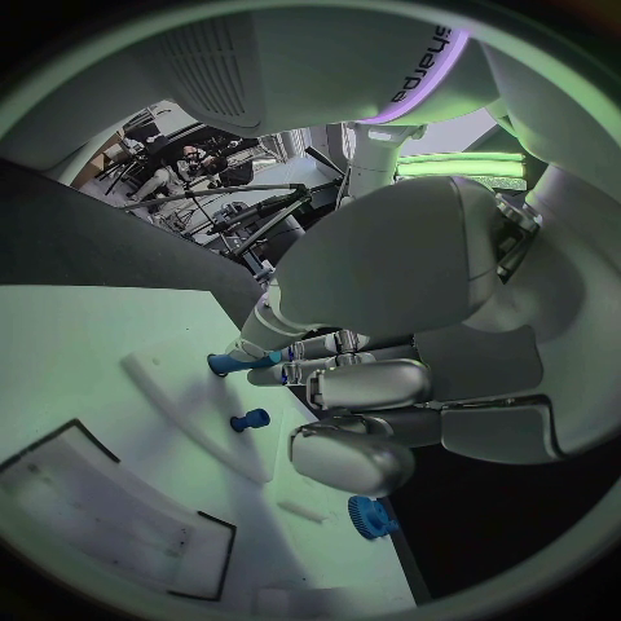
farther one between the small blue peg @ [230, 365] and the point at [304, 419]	point at [304, 419]
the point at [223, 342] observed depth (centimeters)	18
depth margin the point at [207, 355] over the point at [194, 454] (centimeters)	7
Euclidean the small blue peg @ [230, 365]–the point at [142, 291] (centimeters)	9
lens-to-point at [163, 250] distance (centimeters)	19
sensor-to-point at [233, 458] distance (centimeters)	9
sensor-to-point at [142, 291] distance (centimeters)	12
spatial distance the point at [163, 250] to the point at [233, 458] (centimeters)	23
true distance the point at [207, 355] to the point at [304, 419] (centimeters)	15
